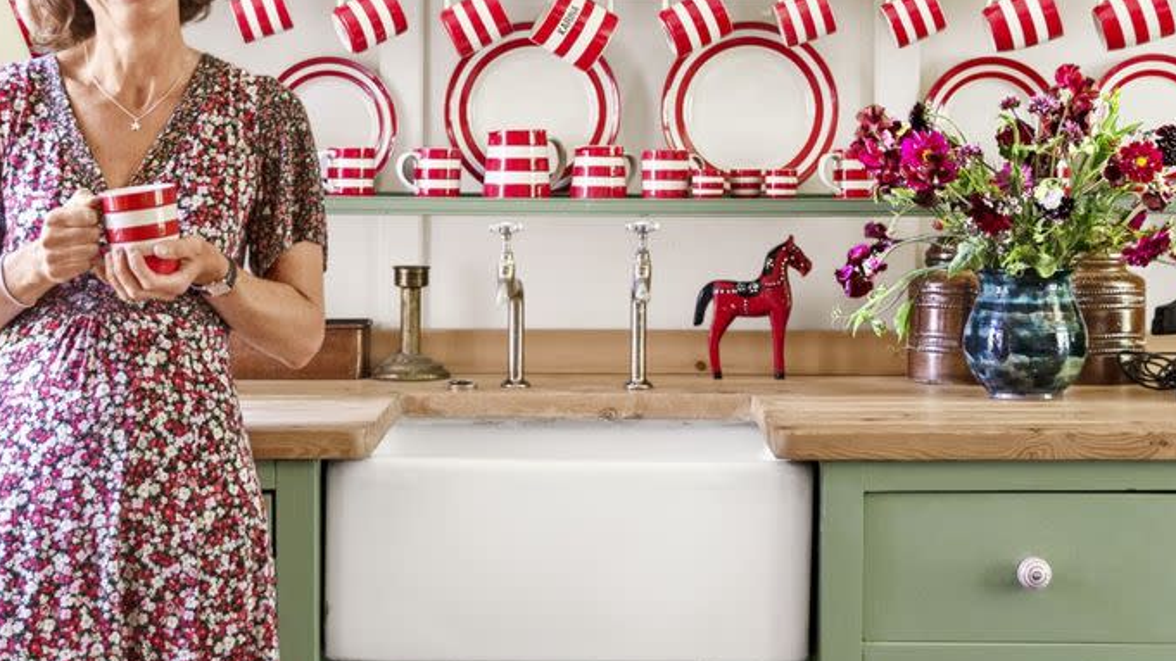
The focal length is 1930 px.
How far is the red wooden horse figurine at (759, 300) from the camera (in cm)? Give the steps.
Edge pixels: (782, 240), (781, 380)
Real size ~ 22.3 cm
Size in the image = sqrt((782 - 781)**2 + (380 - 240)**2) = 140 px
Distance = focal length * real size / size in the image = 1930 * 22.3 / 140 = 307.4 cm
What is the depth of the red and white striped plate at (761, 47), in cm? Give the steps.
Edge pixels: (660, 102), (839, 102)
Real size ~ 30.1 cm
Size in the image = 839 - 660 = 179 px
Distance = focal length * real size / size in the image = 1930 * 30.1 / 179 = 324.5 cm
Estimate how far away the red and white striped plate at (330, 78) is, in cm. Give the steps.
Edge pixels: (281, 70), (389, 161)
Real size ~ 23.6 cm
Size in the image = sqrt((389 - 281)**2 + (161 - 70)**2) = 141 px
Distance = focal length * real size / size in the image = 1930 * 23.6 / 141 = 323.0 cm
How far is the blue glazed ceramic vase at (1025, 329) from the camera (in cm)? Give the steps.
Edge pixels: (1025, 276), (1025, 400)
Real size ~ 17.2 cm
Size in the image = 400 - 276 = 124 px
Distance = focal length * real size / size in the image = 1930 * 17.2 / 124 = 267.7 cm
